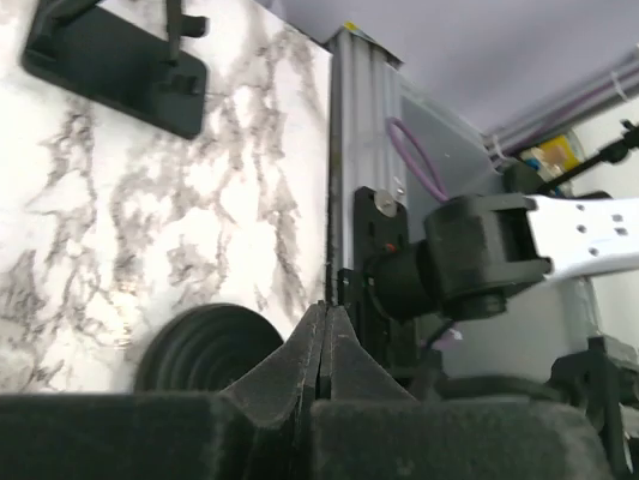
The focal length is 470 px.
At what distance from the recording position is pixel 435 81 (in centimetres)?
60.5

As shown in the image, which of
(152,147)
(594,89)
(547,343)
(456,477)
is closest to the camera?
(456,477)

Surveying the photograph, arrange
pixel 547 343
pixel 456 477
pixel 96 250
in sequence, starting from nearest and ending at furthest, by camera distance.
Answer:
pixel 456 477 < pixel 96 250 < pixel 547 343

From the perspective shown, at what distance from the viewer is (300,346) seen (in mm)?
106

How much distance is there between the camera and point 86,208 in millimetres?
289

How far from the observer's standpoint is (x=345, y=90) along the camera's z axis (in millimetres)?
503

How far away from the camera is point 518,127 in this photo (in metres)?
0.65

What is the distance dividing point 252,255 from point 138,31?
0.18m

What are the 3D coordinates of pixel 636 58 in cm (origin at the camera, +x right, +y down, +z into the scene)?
(37.6, -21.6, 53.9)

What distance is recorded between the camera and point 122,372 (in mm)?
271

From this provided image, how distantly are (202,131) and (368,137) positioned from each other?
201 mm

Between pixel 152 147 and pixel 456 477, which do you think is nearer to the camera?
pixel 456 477

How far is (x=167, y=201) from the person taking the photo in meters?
0.33

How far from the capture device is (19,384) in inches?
9.37

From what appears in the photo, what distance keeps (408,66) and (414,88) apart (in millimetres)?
28

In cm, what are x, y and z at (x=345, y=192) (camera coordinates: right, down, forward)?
(2.5, -4.5, 44.8)

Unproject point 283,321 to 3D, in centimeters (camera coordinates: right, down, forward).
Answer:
(-2.7, 6.1, 35.5)

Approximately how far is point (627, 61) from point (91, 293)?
24.37 inches

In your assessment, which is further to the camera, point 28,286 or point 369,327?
point 369,327

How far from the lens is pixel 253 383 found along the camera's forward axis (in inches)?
3.37

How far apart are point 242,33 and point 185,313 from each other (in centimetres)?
27.1

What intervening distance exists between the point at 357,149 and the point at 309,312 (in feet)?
1.21

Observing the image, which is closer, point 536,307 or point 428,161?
point 428,161
